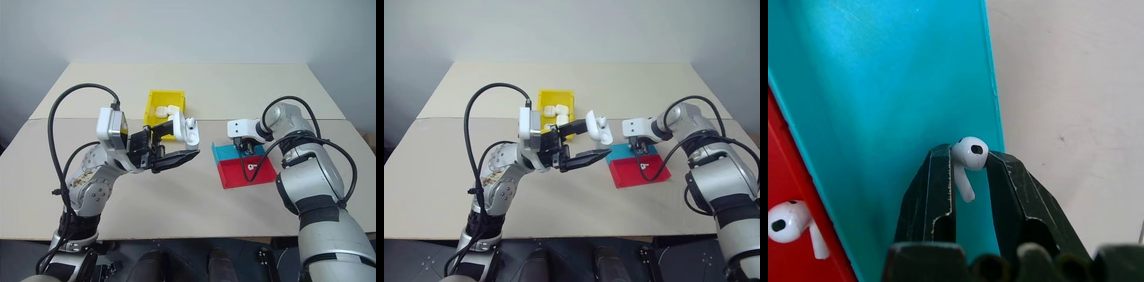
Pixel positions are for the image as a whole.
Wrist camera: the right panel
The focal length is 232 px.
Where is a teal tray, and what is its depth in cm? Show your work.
Location: (879, 100)
Edge pixels: (796, 144), (1000, 118)
Apparent size = √((1000 - 796)² + (144 - 118)²) = 206 px
True size ≈ 8.6 cm
Depth = focal length × true size / apparent size = 232 × 8.6 / 206 = 9.7 cm
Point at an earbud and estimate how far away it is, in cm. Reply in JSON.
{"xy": [968, 155], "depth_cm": 9.2}
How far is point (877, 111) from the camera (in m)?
0.098
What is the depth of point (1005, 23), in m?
0.105
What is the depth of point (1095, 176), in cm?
15.1
